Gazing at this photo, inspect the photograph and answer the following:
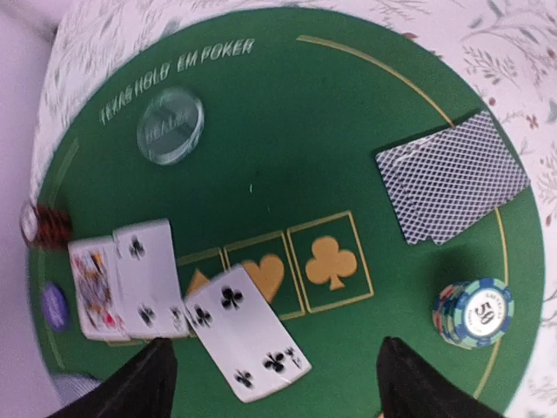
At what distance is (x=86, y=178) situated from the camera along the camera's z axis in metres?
0.243

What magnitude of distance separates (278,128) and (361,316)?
138 mm

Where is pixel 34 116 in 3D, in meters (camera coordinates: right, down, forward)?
(-0.345, -0.127, 0.312)

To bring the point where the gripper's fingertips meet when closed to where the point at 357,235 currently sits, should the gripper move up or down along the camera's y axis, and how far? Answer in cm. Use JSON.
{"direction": "up", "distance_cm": 3.3}

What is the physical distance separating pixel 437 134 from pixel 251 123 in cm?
13.0

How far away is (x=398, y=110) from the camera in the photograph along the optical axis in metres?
0.186

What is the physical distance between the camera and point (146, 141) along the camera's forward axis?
0.222 m

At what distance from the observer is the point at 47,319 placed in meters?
0.232

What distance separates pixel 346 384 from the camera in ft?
0.548

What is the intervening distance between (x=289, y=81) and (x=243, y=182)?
0.083 metres

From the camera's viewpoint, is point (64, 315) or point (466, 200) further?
point (64, 315)

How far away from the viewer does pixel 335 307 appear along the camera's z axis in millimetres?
177

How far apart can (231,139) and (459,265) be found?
0.588 feet

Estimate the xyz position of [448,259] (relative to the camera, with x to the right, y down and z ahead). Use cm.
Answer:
(10.9, 3.5, 16.4)

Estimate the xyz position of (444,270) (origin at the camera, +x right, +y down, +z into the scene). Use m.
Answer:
(0.106, 0.041, 0.164)

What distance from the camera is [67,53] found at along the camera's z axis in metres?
0.299

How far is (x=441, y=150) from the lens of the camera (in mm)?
169

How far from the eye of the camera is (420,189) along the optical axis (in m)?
0.173

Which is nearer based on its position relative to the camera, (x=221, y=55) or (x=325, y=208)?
(x=325, y=208)

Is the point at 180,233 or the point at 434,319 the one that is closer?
the point at 434,319

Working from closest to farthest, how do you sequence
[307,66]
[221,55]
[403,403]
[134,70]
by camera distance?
1. [403,403]
2. [307,66]
3. [221,55]
4. [134,70]

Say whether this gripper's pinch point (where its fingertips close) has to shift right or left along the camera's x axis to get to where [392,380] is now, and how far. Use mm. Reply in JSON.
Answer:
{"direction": "right", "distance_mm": 37}

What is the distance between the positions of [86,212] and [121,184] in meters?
0.050

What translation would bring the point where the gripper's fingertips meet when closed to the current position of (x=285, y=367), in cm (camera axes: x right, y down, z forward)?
(0.6, 5.6, 8.4)

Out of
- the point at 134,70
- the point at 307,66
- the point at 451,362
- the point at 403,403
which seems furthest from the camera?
the point at 134,70

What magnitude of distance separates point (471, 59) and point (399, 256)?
16.5 centimetres

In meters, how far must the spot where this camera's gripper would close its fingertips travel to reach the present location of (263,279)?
0.098
